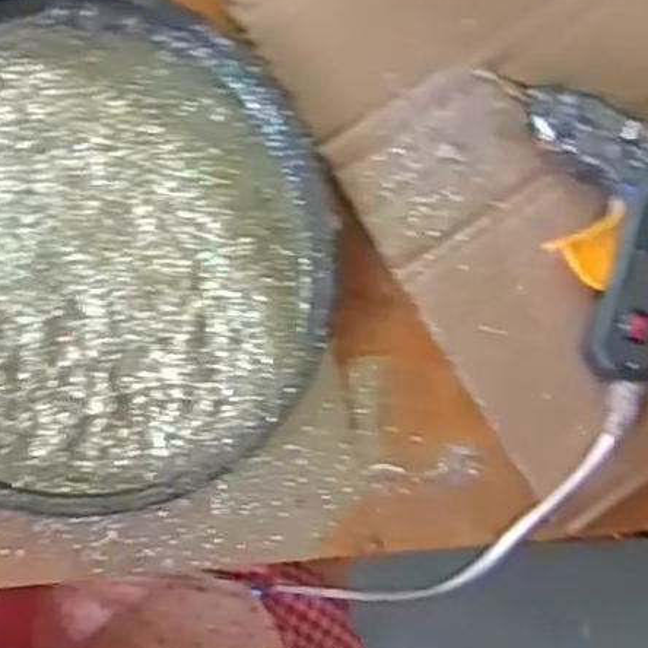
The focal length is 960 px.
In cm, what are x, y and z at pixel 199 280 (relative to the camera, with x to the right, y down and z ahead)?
(-5.8, -1.9, 44.3)

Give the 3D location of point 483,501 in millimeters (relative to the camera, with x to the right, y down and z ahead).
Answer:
(76, 86, 471)

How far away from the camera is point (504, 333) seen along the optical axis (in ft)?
1.59

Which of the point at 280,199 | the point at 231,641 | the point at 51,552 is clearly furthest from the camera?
the point at 231,641

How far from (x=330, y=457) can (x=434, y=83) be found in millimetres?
185

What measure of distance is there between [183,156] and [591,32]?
21.4 centimetres

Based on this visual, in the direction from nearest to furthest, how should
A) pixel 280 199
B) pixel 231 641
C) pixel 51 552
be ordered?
pixel 51 552 < pixel 280 199 < pixel 231 641

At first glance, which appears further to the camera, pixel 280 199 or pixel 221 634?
pixel 221 634

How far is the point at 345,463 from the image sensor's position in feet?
1.50

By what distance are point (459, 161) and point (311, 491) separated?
0.17 metres

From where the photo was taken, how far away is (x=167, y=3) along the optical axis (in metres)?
0.45

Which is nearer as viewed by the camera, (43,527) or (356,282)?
(43,527)

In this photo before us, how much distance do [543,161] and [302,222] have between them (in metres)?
0.12

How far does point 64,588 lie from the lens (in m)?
0.55

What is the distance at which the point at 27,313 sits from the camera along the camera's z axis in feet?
1.37

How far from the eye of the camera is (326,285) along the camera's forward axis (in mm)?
454

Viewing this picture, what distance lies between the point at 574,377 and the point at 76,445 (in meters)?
0.24

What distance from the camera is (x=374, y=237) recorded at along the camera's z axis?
0.47 m

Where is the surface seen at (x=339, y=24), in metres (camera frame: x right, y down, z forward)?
(0.005, -0.138, 0.477)

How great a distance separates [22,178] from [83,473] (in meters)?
0.13

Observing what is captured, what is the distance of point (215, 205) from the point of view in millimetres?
451

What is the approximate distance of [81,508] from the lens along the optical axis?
0.41m

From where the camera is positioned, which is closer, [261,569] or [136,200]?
[136,200]
